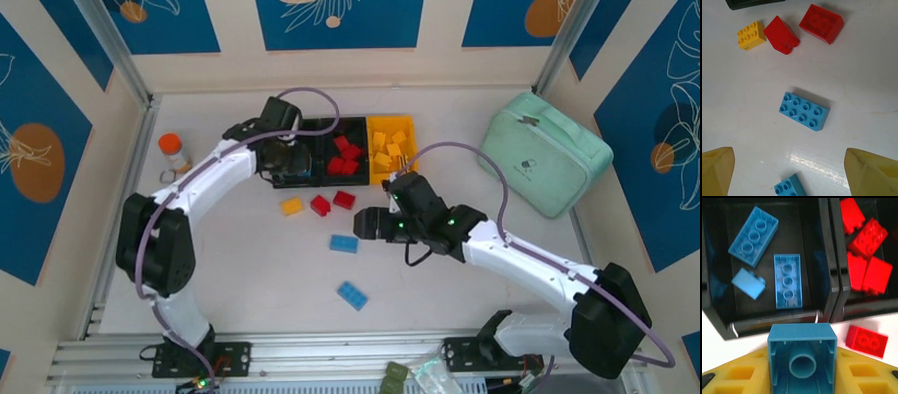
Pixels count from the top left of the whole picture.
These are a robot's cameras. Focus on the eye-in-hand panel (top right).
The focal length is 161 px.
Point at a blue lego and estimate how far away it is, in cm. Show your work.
Pixel: (804, 111)
Opposite edges: (781, 103), (825, 120)
Size in the image = sqrt((825 - 781)^2 + (120 - 103)^2) = 47 px
Real size ≈ 6.5 cm
Distance from the camera = focal length * real size / size in the image = 161 * 6.5 / 47 = 22.3 cm
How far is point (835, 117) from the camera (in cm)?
20.8
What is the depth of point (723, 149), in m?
0.085
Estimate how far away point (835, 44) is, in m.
0.214
